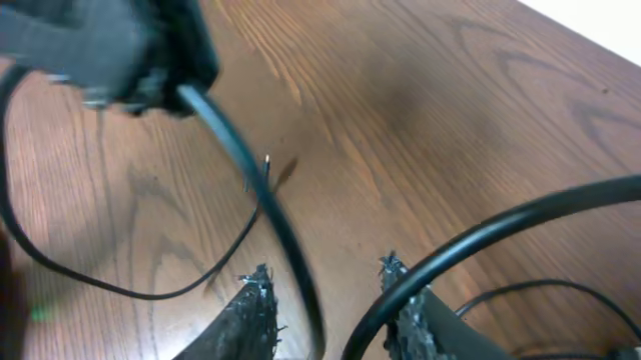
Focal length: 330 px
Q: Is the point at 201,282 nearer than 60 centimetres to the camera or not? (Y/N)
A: Y
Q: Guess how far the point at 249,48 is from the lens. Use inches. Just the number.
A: 18.8
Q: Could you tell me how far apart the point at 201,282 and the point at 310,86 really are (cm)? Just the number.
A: 26.9
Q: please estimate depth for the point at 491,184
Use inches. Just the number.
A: 13.0
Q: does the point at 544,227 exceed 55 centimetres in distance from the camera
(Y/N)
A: N
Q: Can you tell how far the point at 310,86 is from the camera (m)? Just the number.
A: 0.426
